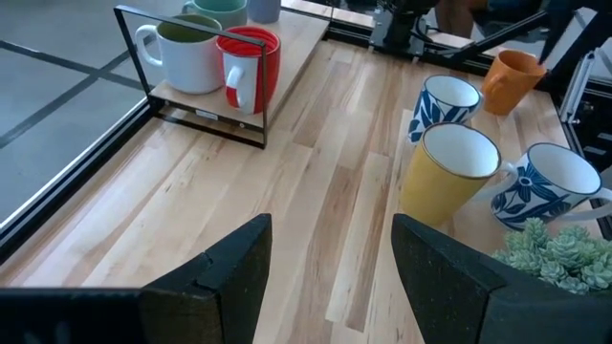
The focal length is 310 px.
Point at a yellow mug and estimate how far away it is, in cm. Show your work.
Position in the image: (455, 161)
Edge pixels: (402, 193), (494, 144)
Apparent span = √((494 − 402)² + (193 − 144)²) = 104 px
Actual span ≈ 12.9 cm
Distance from the camera = focal length × actual span ÷ apparent span = 310 × 12.9 ÷ 104 = 38.5 cm
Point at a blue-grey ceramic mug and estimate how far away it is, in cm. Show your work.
Position in the image: (545, 196)
Edge pixels: (543, 143), (554, 219)
Apparent span = √((554 − 543)² + (219 − 143)²) = 77 px
Actual span ≈ 9.8 cm
Distance from the camera = focal length × actual span ÷ apparent span = 310 × 9.8 ÷ 77 = 39.5 cm
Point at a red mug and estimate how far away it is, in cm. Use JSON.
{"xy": [243, 61], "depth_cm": 39.3}
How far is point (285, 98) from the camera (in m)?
0.588
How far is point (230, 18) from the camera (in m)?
0.491
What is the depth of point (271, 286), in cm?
35.9
